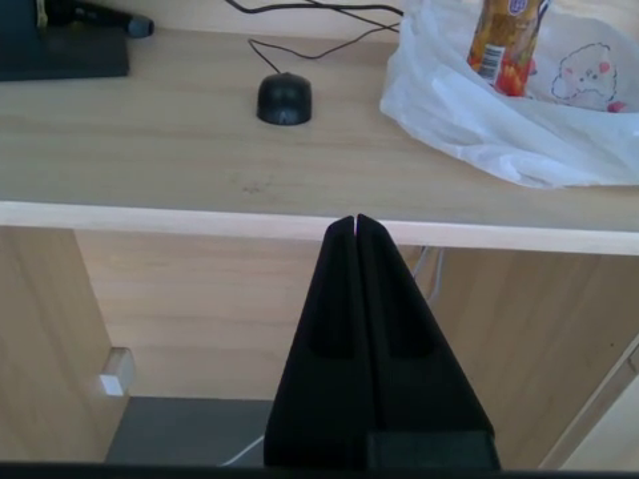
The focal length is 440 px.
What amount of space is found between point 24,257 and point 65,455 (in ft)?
1.42

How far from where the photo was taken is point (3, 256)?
2.082 feet

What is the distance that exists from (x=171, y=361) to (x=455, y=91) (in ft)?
3.15

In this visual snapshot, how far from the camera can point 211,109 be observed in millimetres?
415

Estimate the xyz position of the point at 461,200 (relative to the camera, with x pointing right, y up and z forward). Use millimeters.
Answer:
(102, 28, 316)

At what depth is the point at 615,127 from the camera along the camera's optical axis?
10.51 inches

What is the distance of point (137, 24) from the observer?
57.7 cm

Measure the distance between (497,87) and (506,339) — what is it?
13.41 inches

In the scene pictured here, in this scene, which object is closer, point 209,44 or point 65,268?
point 209,44

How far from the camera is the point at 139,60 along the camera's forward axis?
509 millimetres

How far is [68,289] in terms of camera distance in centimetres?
81.4

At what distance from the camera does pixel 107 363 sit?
989mm

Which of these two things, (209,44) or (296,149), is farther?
(209,44)

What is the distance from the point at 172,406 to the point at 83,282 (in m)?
0.44

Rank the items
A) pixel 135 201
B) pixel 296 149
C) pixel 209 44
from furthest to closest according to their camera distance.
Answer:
pixel 209 44 → pixel 296 149 → pixel 135 201

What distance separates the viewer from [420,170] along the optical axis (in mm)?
346

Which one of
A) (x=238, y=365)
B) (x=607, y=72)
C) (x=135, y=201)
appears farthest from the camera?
(x=238, y=365)

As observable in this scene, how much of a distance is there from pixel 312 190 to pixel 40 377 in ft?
2.29

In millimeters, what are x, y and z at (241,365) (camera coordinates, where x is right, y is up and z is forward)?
(-200, -319, 1086)

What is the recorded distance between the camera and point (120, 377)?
3.270 feet

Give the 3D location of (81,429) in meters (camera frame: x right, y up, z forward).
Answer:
(-0.501, -0.399, 0.898)

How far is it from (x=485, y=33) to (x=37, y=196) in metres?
0.40

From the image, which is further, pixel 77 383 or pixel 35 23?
pixel 77 383
